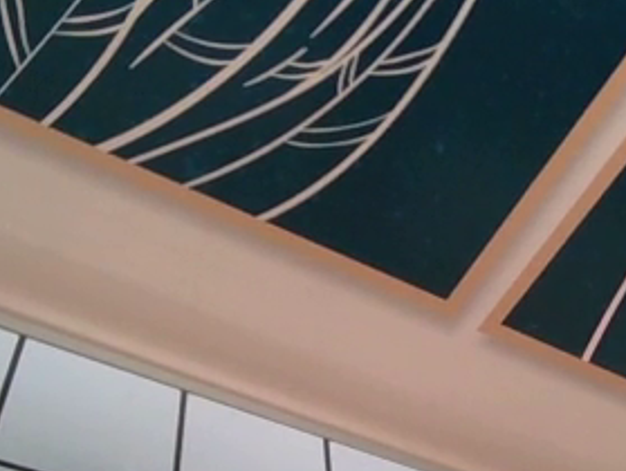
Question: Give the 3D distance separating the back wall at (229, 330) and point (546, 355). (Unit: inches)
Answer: 8.5 inches.

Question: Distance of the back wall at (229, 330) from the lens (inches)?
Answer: 22.6 inches.

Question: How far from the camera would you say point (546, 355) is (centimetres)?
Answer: 59.7 centimetres.

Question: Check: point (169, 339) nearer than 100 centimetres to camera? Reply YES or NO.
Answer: YES.

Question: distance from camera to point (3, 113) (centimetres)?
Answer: 49.8 centimetres.

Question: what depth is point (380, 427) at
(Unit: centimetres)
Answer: 61.5 centimetres.

